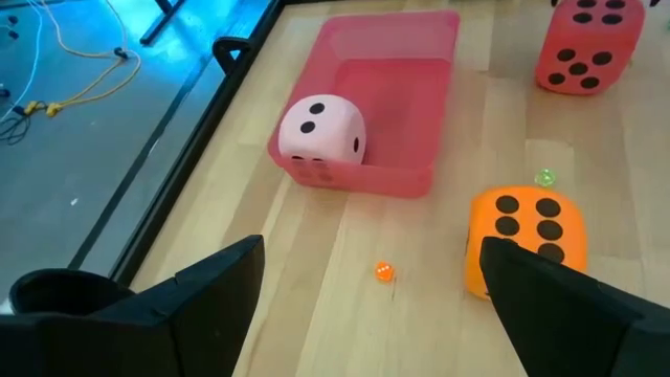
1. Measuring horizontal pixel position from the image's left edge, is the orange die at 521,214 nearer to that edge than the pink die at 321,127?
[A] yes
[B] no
B
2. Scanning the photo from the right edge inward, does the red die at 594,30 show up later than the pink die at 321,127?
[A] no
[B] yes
A
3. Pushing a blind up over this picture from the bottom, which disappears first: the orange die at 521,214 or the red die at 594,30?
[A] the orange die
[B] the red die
A
